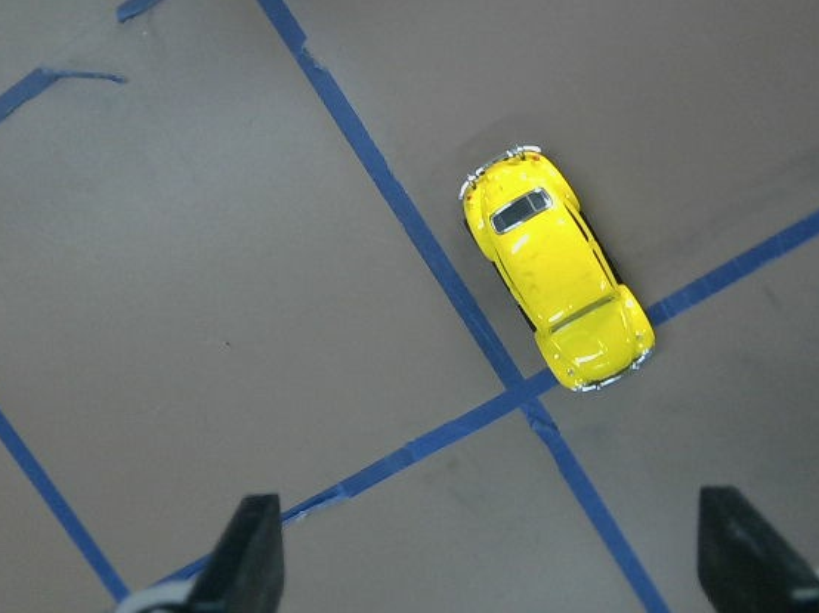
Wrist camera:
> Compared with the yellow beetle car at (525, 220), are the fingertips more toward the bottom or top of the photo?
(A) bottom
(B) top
(A) bottom
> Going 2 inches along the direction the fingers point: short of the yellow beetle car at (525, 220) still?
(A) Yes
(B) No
(A) Yes
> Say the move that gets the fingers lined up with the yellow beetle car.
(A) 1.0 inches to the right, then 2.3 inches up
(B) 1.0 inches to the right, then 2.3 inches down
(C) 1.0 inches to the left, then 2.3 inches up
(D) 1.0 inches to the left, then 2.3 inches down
(A) 1.0 inches to the right, then 2.3 inches up
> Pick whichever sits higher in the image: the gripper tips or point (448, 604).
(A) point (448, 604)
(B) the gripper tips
(B) the gripper tips
